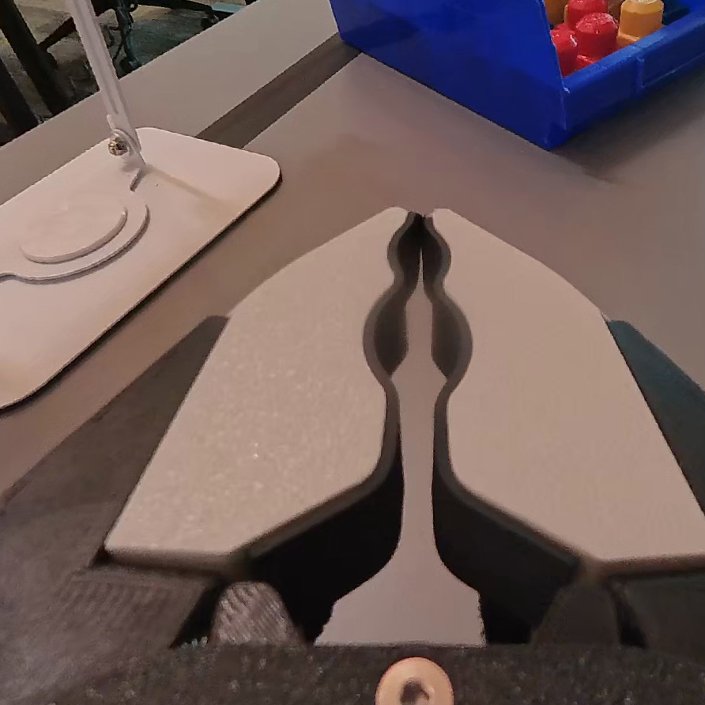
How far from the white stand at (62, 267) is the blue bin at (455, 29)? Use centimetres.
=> about 28.0 cm
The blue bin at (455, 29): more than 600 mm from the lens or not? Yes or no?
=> no
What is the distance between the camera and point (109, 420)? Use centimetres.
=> about 8.3 cm
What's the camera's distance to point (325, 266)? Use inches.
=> about 4.2 in
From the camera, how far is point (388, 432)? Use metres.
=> about 0.079 m
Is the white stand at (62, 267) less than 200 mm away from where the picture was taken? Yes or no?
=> no
